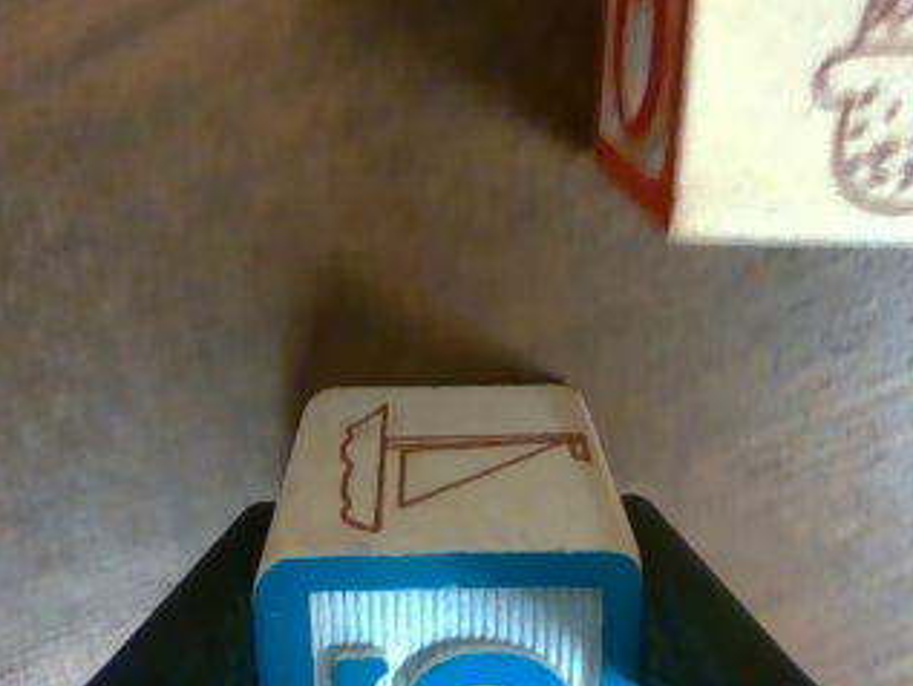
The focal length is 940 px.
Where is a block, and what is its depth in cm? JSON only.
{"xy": [450, 560], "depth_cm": 7.3}
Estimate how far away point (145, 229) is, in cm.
9.5
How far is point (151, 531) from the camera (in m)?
0.103
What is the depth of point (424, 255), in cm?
9.7
